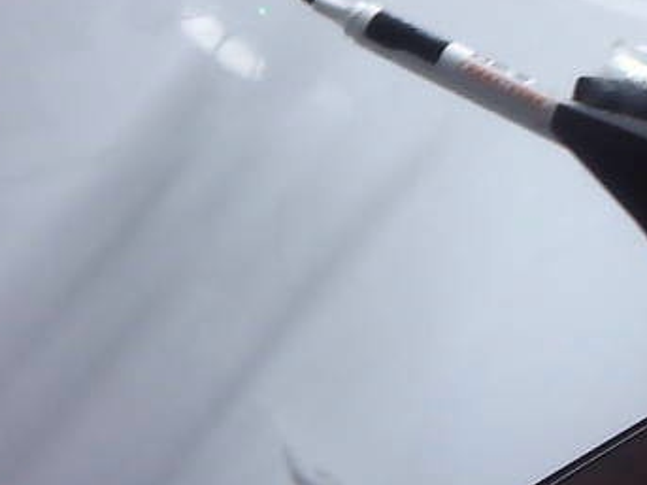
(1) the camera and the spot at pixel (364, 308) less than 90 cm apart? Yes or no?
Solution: yes
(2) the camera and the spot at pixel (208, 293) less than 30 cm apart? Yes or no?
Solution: no
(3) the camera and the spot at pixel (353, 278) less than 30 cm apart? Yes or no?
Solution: no
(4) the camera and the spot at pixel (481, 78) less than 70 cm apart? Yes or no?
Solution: yes
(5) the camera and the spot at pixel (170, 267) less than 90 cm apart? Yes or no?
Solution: yes
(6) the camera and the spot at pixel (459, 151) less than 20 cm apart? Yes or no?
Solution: no
